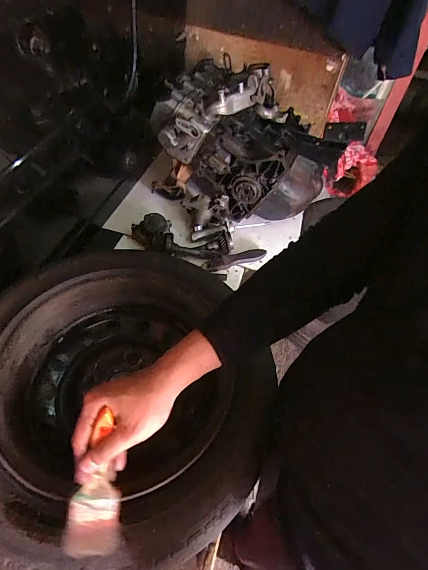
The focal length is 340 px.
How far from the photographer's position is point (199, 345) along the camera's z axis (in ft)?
1.235

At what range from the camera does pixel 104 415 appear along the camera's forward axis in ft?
1.143

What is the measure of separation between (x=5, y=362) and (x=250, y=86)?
0.801 meters

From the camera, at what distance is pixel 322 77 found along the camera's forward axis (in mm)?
1059

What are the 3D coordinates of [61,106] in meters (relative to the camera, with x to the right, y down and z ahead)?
(-0.366, -0.429, 0.805)

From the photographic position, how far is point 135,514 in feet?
1.399

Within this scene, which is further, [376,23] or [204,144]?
[376,23]

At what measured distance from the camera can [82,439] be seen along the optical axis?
0.352 meters

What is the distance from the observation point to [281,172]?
0.878 meters

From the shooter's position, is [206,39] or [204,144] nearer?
[204,144]

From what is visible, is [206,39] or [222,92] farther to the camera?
[206,39]

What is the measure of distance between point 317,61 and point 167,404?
43.98 inches

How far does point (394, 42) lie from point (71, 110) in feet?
3.030

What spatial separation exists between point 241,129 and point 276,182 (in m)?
0.179

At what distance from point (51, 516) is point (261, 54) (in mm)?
1241

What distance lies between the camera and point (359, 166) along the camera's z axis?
2.037 meters

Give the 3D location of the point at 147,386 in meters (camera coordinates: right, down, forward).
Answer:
(-0.071, 0.108, 0.356)

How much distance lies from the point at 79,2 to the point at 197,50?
1.438ft

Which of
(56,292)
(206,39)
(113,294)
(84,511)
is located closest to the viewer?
(84,511)

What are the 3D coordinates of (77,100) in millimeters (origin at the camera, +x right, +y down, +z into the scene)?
(-325, -441, 801)

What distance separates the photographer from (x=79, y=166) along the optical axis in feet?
3.229

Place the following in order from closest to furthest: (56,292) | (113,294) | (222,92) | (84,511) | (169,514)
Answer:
(84,511) → (169,514) → (56,292) → (113,294) → (222,92)

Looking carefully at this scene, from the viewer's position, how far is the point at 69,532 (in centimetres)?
37.2
